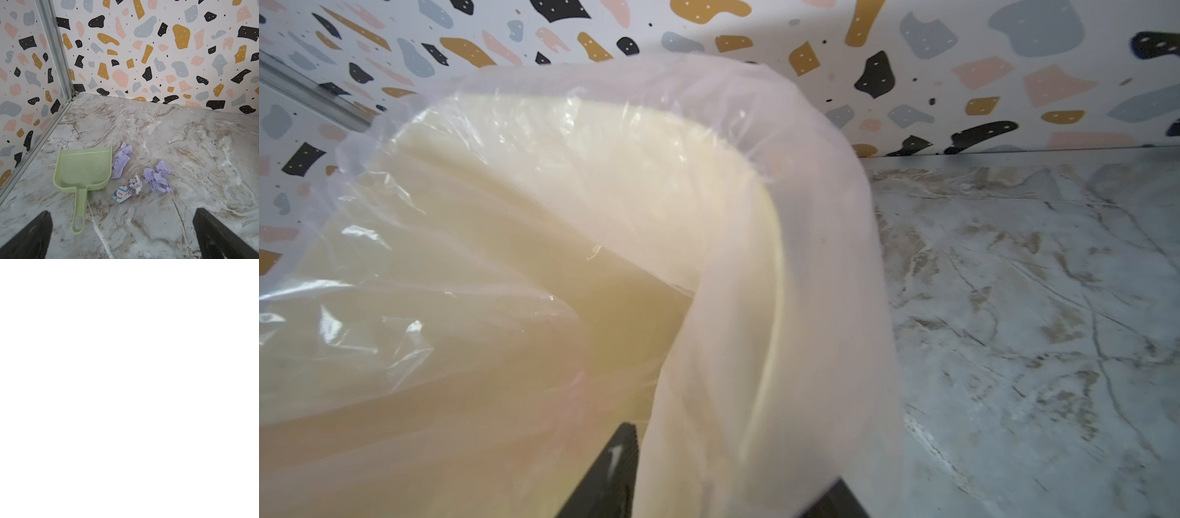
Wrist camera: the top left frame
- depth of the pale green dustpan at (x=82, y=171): 33 centimetres
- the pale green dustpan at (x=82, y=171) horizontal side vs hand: left
